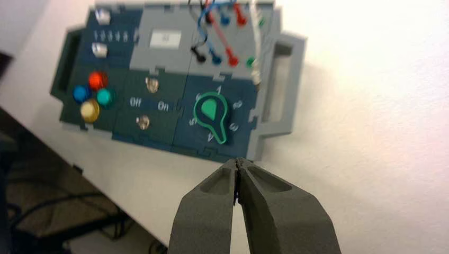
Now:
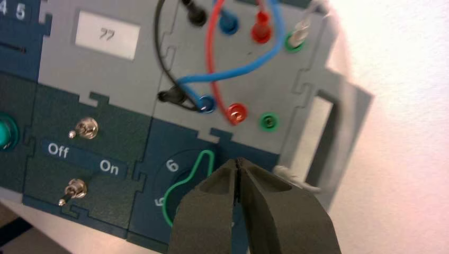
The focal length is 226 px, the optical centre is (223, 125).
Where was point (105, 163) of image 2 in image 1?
[161, 103]
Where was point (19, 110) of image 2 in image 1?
[117, 84]
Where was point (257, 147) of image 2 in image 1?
[246, 78]
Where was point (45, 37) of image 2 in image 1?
[135, 47]
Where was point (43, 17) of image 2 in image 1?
[135, 38]
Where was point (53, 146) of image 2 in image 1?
[133, 100]
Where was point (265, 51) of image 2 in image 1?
[244, 29]
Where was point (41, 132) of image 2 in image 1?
[127, 94]
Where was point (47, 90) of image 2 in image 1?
[133, 72]
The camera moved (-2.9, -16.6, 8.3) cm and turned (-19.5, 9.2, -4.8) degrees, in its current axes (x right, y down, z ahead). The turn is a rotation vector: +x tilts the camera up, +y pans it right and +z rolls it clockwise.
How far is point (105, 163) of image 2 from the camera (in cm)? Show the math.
In image 1: (161, 103)
Lens distortion: small
With the camera's turn undone = (161, 103) rotated by (19.5, -9.2, 4.8) degrees = (116, 7)
Disparity in y = 7 - 163 = -156 px
Pixels from centre = 7 - 125 = -118 px
Depth = (focal length · move down - pixels from centre · move ahead) / disparity = (226 · (-16.6) - (-118) · 8.3) / (-156) = (-3751.6 - (-979.4)) / (-156) = -2772.2 / (-156) = 17.8 cm
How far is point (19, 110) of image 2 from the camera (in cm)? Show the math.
In image 1: (117, 84)
Lens distortion: small
With the camera's turn undone = (117, 84) rotated by (19.5, -9.2, 4.8) degrees = (56, -28)
Disparity in y = -28 - 110 = -138 px
Pixels from centre = -28 - 125 = -153 px
Depth = (focal length · move down - pixels from centre · move ahead) / disparity = (226 · (-16.6) - (-153) · 8.3) / (-138) = (-3751.6 - (-1269.9)) / (-138) = -2481.7 / (-138) = 18.0 cm
